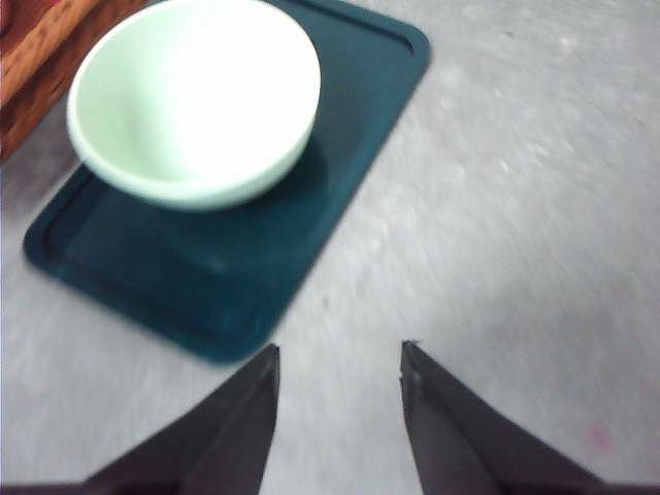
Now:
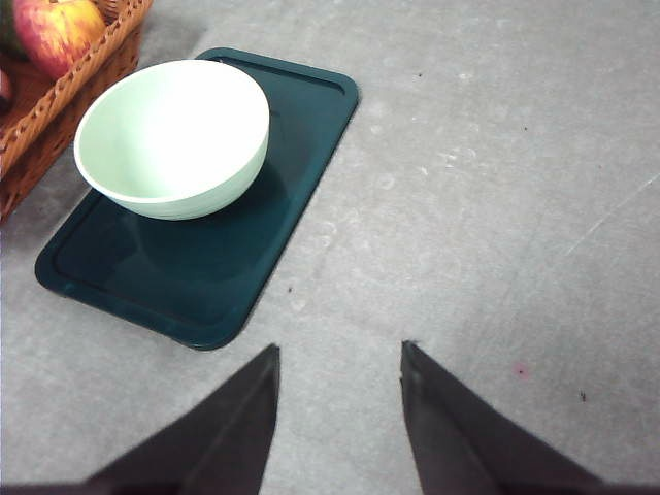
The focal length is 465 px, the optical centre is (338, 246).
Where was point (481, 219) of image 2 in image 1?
[570, 238]
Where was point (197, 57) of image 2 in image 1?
out of view
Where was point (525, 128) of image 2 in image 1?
[638, 121]
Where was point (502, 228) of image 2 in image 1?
[597, 253]
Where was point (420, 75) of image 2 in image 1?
[509, 35]
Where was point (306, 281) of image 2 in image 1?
[346, 294]
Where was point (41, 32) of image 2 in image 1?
out of view
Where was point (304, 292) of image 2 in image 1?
[343, 308]
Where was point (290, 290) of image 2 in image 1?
[326, 303]
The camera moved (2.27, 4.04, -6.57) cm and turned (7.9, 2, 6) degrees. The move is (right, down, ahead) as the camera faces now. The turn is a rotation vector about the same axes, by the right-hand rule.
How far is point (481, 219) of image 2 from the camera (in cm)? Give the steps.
Same point in image 1: (570, 238)
Lens distortion: small
With the camera's turn undone = (570, 238) rotated by (-7.9, -2, -6) degrees = (552, 279)
Parallax in x = 552 - 481 = 71 px
Pixels from centre = 552 - 338 = 214 px
Depth = (focal length · move right - pixels from centre · move ahead) / parallax = (465 · 2.27 - 214 · (-6.57)) / 71 = (1055.55 - (-1405.98)) / 71 = 2461.53 / 71 = 34.7 cm
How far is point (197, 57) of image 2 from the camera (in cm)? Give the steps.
Same point in image 1: out of view, so can't triangulate
Depth ≈ 45.2 cm
